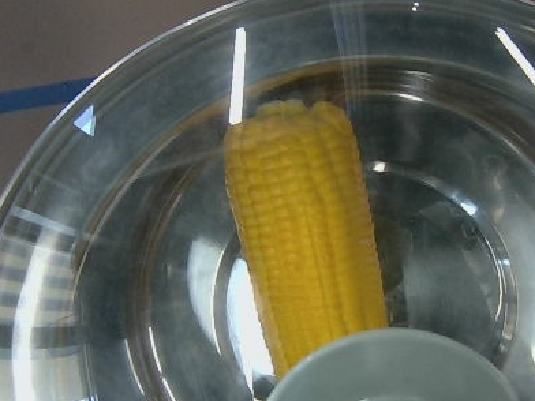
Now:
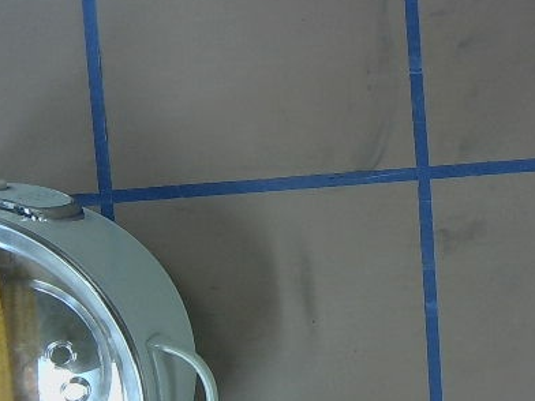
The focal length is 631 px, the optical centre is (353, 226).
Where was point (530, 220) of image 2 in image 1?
out of view
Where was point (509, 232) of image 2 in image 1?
out of view
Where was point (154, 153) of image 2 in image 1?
out of view
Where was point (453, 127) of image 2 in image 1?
out of view
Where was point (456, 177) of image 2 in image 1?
out of view
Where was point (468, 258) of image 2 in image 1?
out of view
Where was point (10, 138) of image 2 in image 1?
out of view
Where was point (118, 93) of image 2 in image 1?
out of view
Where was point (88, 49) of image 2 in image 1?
out of view
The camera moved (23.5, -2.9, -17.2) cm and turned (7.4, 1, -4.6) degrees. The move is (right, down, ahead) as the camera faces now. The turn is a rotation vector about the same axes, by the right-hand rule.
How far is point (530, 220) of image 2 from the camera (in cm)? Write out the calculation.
Match in image 1: out of view, so can't triangulate
Depth by eye ~ 49.0 cm
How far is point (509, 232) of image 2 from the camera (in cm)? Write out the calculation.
Match in image 1: out of view, so can't triangulate
Depth by eye ~ 49.1 cm
